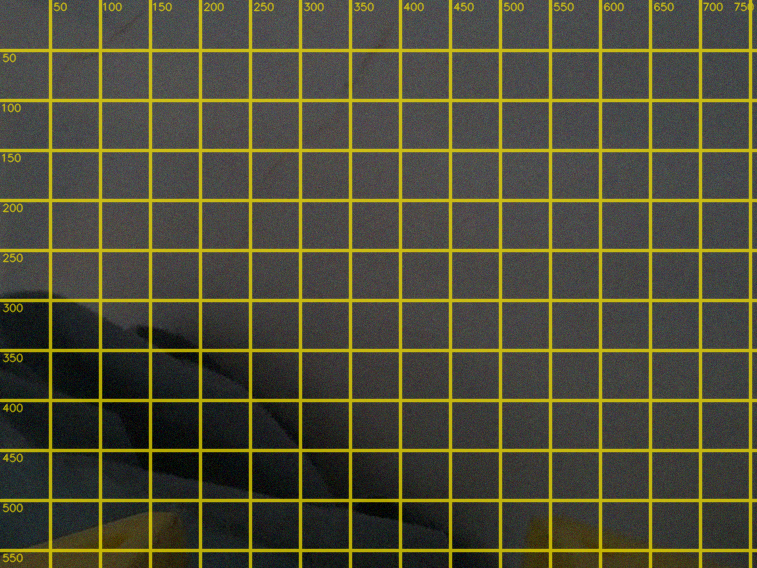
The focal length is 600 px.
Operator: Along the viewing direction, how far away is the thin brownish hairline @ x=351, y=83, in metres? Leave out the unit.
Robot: 0.149
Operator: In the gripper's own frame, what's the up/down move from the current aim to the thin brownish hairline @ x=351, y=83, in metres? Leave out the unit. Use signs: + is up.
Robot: 0.061
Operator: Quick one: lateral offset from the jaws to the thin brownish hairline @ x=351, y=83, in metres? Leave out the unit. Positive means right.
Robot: -0.001
